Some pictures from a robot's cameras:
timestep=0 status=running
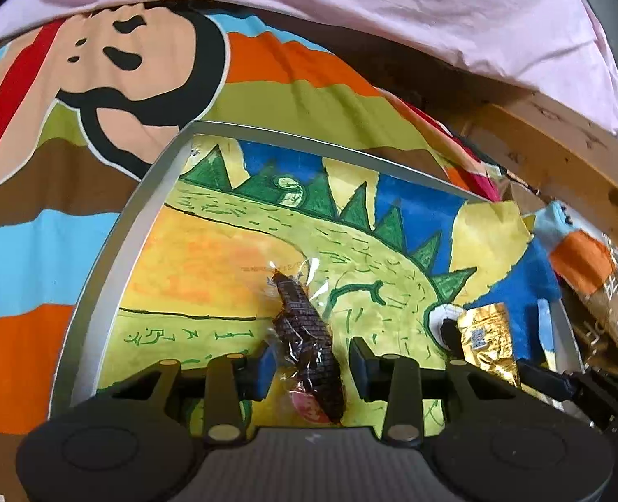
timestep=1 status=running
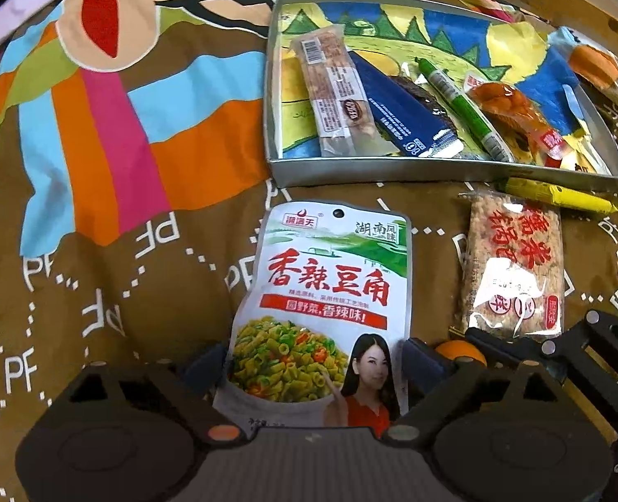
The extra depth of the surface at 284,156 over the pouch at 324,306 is 7.0 centimetres.
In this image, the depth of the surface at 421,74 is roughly 25.4 centimetres.
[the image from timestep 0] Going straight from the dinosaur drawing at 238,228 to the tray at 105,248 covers 9.8 centimetres.
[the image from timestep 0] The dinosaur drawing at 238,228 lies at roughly 21.9 centimetres from the camera.
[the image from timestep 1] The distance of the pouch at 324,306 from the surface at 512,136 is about 24.0 centimetres.
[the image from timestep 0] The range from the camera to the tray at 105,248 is 14.6 centimetres.
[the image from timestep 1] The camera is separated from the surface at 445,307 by 16.5 centimetres.
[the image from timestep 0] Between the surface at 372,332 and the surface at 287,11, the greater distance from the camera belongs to the surface at 287,11.
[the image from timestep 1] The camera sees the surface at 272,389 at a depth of 13.2 centimetres.
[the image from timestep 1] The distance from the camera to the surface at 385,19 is 28.6 centimetres.
